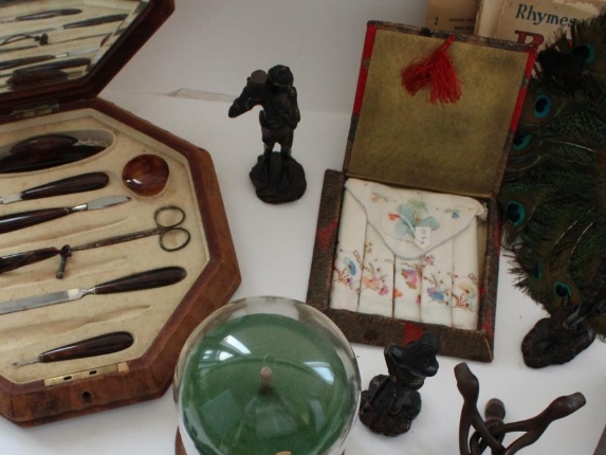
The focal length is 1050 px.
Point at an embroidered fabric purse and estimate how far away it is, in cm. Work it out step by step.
Location: (408, 254)
Opposite edges: (340, 224), (478, 284)
Size in pixels = sqrt((478 - 340)^2 + (284 - 224)^2) = 150 px
Actual size ≈ 10.8 cm
Depth = focal length * actual size / size in pixels = 1050 * 10.8 / 150 = 75.6 cm
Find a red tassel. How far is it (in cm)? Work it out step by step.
Location: (434, 75)
Opposite edges: (407, 90), (453, 66)
Size in pixels = sqrt((453 - 407)^2 + (90 - 66)^2) = 52 px
Actual size ≈ 3.6 cm
Depth = focal length * actual size / size in pixels = 1050 * 3.6 / 52 = 72.7 cm
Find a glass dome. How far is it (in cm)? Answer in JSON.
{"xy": [263, 411], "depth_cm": 59.5}
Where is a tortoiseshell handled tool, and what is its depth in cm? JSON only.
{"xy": [77, 294], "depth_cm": 71.4}
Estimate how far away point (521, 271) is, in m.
0.751
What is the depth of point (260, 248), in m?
0.761
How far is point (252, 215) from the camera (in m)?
0.774
